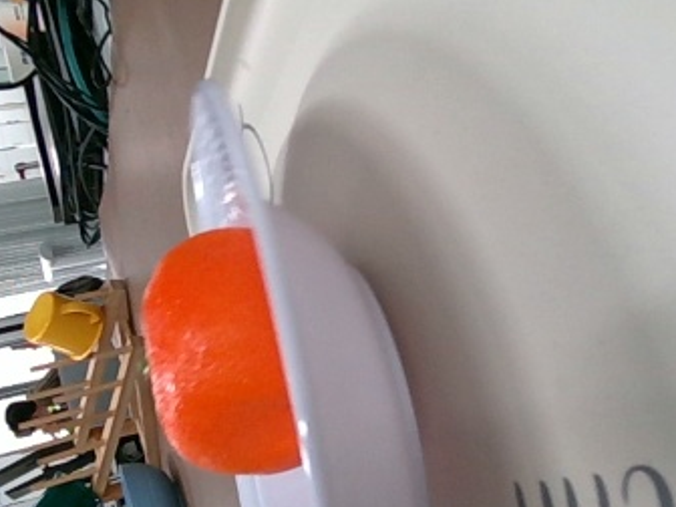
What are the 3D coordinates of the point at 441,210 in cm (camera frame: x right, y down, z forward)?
(2.5, -1.0, 18.9)

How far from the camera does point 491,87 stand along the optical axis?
0.159 m

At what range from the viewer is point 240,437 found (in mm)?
211

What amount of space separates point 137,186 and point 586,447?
613 millimetres

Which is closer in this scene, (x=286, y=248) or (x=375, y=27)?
(x=286, y=248)

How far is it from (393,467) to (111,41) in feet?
1.934

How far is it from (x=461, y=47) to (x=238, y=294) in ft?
0.291

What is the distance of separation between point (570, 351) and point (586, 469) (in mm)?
25

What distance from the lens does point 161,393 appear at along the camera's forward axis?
22.1 centimetres

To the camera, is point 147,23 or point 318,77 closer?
point 318,77

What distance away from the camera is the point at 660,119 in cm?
11.8

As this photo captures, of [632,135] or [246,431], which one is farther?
[246,431]

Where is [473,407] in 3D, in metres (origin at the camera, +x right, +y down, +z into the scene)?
(0.034, 0.038, 0.190)

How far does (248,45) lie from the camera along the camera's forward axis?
11.80 inches

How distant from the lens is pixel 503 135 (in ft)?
0.519

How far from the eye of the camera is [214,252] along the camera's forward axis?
222 mm

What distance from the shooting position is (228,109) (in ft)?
0.740

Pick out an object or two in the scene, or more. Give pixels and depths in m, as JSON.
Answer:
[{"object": "orange", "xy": [214, 351], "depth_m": 0.210}]
